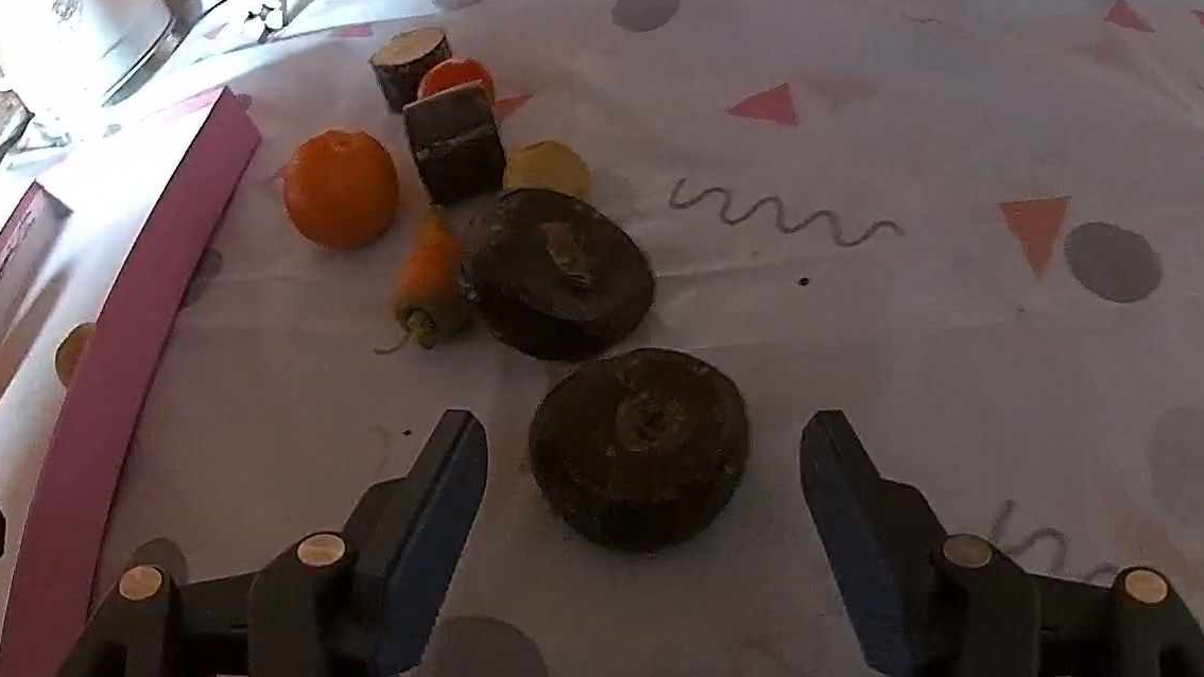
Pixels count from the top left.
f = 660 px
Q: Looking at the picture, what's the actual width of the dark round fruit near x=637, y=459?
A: My estimate is 4.4 cm.
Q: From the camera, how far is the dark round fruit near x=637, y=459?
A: Roughly 11.9 cm from the viewpoint.
